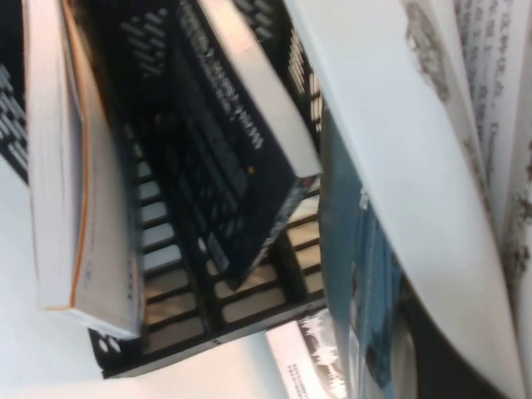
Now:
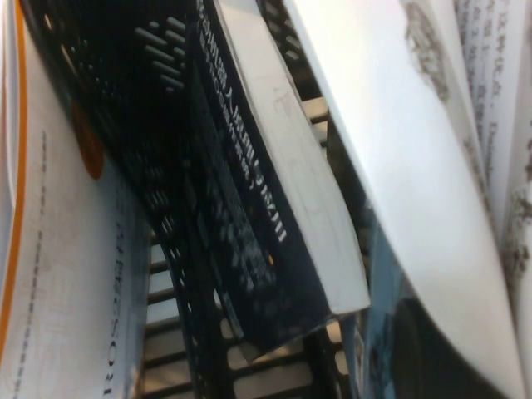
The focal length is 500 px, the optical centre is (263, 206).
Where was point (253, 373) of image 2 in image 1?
[238, 300]
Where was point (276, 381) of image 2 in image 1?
[256, 304]
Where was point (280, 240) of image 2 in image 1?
[257, 147]
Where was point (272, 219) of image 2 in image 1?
[250, 135]
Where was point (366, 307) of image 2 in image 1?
[317, 173]
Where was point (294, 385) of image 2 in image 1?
[271, 305]
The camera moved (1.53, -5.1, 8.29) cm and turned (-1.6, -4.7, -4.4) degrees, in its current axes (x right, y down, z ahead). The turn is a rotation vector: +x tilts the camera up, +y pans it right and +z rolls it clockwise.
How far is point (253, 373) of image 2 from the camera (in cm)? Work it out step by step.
In image 1: (238, 300)
Lens distortion: small
Without the rotation = (238, 300) rotated by (1.6, 4.7, 4.4) degrees = (272, 285)
Disparity in y = 285 - 373 = -88 px
Pixels from centre = 285 - 206 = 79 px
Depth = (focal length × move down - pixels from centre × move ahead) / disparity = (500 × (-5.1) - 79 × 8.29) / (-88) = (-2550 - 654.91) / (-88) = -3204.91 / (-88) = 36.4 cm
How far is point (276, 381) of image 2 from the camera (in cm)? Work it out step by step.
In image 1: (256, 304)
Lens distortion: small
Without the rotation = (256, 304) rotated by (1.6, 4.7, 4.4) degrees = (290, 290)
Disparity in y = 290 - 381 = -91 px
Pixels from centre = 290 - 206 = 84 px
Depth = (focal length × move down - pixels from centre × move ahead) / disparity = (500 × (-5.1) - 84 × 8.29) / (-91) = (-2550 - 696.36) / (-91) = -3246.36 / (-91) = 35.7 cm
